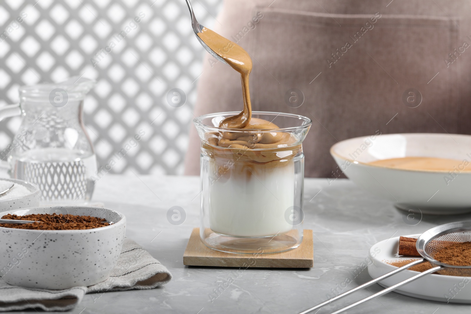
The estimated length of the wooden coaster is 95 mm.
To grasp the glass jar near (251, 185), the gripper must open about 75 mm.
